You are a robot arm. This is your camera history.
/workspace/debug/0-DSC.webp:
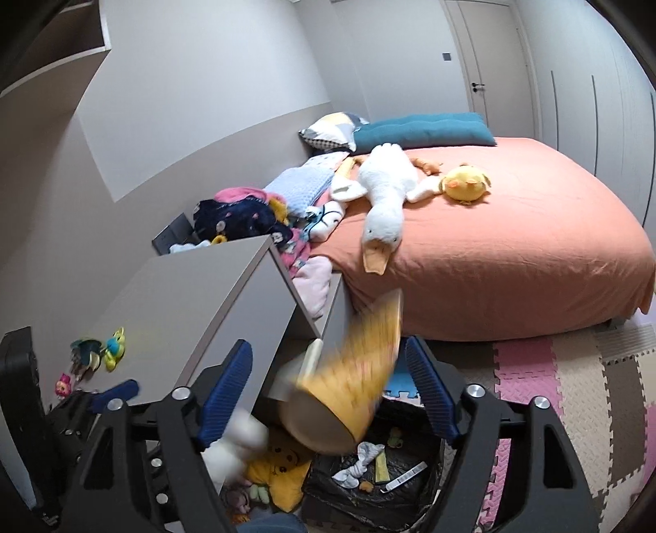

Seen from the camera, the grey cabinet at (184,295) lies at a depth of 39.3 cm.
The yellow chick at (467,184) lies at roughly 82.8 cm from the camera.
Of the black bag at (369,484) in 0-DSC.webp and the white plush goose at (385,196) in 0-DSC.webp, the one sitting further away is the white plush goose.
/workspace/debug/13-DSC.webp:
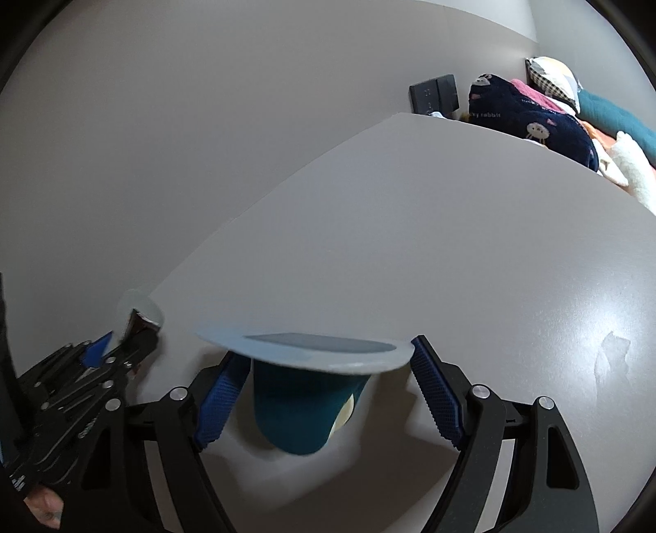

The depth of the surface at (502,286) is 12.5 cm.
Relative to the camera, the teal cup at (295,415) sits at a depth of 8.5 cm.
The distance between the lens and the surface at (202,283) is 20.8 cm.
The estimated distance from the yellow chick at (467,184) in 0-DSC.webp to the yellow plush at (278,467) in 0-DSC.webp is 123.0 cm.
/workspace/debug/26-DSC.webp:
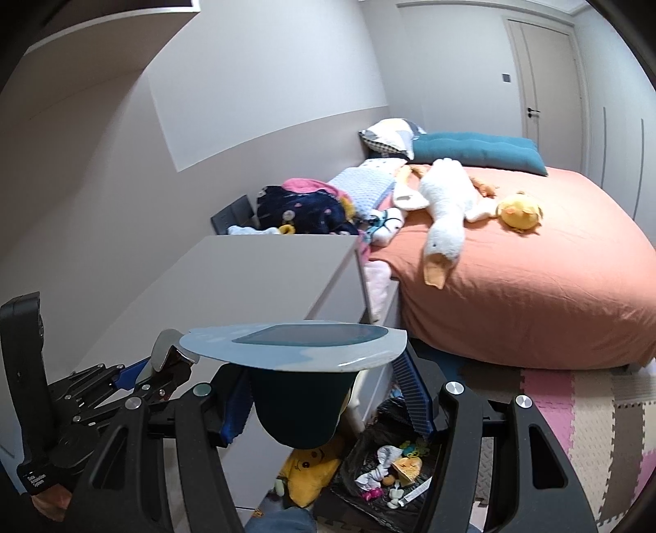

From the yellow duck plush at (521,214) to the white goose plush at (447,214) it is 33.9 cm.
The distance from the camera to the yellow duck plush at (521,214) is 76.8 cm.
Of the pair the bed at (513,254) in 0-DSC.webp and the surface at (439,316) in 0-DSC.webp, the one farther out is the surface at (439,316) in 0-DSC.webp.
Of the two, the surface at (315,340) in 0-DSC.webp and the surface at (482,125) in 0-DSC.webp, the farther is the surface at (482,125) in 0-DSC.webp.
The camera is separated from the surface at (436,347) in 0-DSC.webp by 94.5 cm.
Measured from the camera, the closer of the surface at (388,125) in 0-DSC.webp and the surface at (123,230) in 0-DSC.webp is the surface at (123,230) in 0-DSC.webp.
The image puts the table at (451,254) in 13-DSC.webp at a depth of 15.0 cm.
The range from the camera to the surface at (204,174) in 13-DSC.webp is 21.3 cm.
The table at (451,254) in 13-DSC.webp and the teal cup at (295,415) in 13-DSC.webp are 13.1 cm apart.
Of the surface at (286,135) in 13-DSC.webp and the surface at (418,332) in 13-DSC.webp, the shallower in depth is the surface at (418,332) in 13-DSC.webp.
